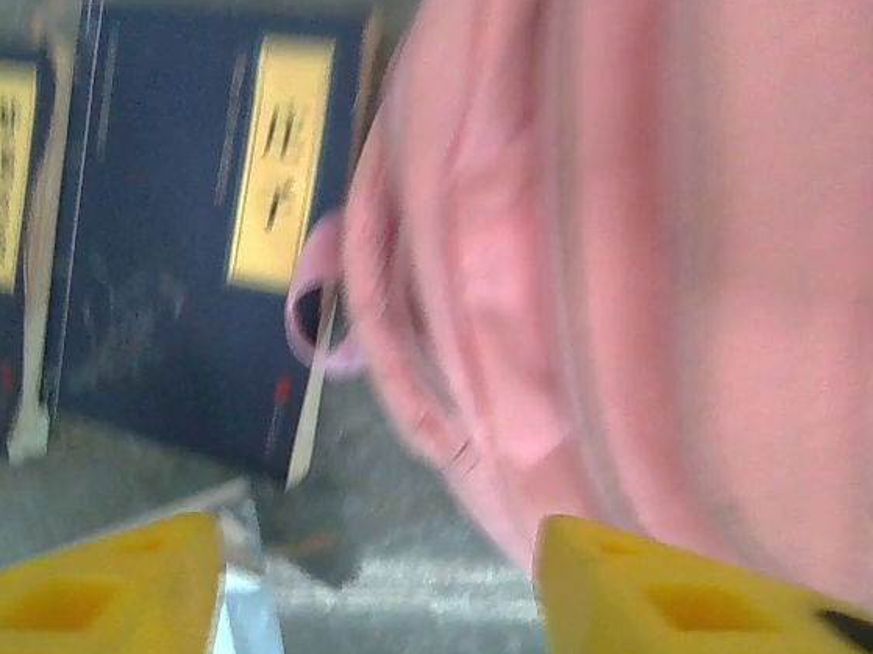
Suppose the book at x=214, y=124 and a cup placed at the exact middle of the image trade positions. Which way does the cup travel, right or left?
left
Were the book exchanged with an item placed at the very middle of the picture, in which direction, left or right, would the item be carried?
left
